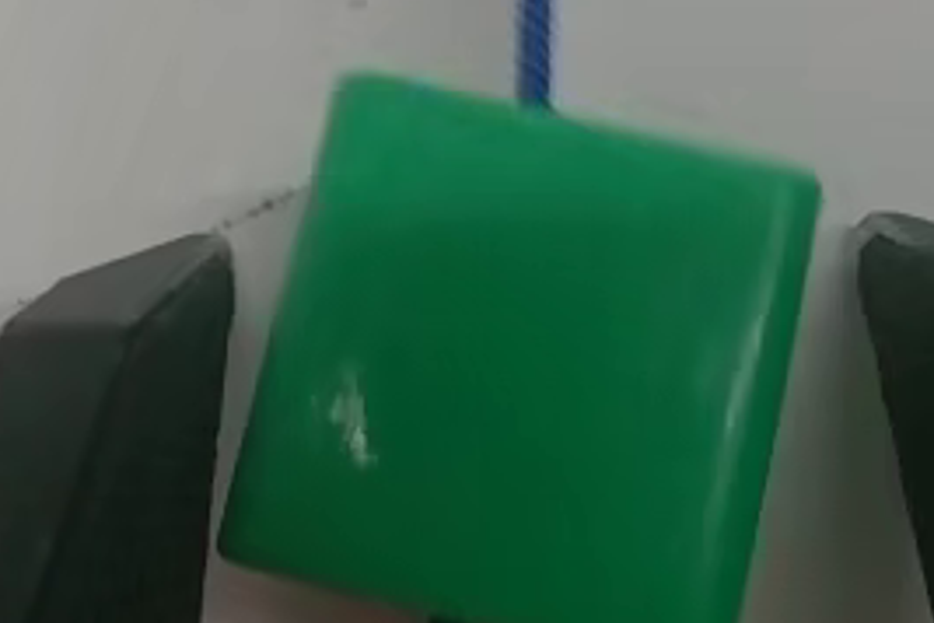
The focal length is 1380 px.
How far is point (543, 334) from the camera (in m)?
0.082
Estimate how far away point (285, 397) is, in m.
0.087
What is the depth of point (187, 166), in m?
0.111
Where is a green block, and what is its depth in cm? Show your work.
Location: (536, 323)
Edges: (276, 318), (774, 431)
Apparent span = sqrt((774 - 276)**2 + (431 - 318)**2) = 511 px
Actual span ~ 3.2 cm
Distance from the camera = focal length * actual span / apparent span = 1380 * 3.2 / 511 = 8.6 cm
